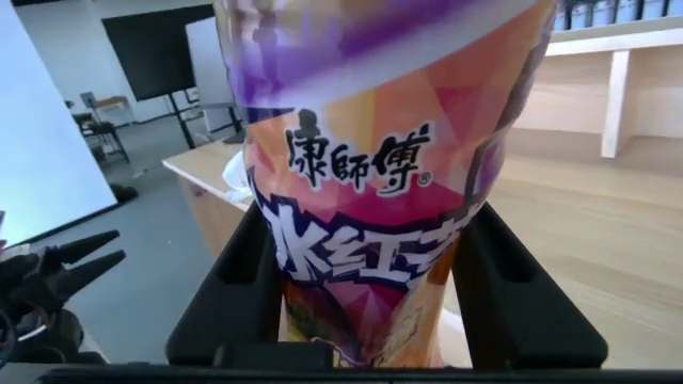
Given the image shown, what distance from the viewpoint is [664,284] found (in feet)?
0.993

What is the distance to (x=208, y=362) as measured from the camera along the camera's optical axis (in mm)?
64

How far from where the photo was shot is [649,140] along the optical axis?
0.518 metres

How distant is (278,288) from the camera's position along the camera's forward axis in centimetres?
8.8

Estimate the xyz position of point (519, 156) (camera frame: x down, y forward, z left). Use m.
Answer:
(-0.058, 0.589, -0.302)

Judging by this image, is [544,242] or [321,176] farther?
[544,242]

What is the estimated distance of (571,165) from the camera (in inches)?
20.37

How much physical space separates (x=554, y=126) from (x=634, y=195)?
27.1cm

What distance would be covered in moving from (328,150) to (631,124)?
66.0cm

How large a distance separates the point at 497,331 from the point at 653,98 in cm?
62.5

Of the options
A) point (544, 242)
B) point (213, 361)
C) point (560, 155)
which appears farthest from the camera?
point (560, 155)

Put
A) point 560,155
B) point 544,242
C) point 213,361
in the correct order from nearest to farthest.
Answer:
point 213,361, point 544,242, point 560,155

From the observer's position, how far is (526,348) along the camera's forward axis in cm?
6.5

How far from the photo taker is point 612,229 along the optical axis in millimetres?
377

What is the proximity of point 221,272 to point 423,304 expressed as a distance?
0.172 ft

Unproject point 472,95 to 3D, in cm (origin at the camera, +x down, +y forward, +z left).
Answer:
(-1.6, 5.8, -2.2)

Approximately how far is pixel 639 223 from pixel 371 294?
0.431 metres

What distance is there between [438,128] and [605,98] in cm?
67.3

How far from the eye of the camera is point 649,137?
527 mm

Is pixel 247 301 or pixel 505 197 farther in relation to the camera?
pixel 505 197

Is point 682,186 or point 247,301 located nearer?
point 247,301

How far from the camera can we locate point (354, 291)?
0.268ft

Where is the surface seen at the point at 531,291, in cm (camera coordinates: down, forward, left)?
(2.3, 7.7, -4.2)
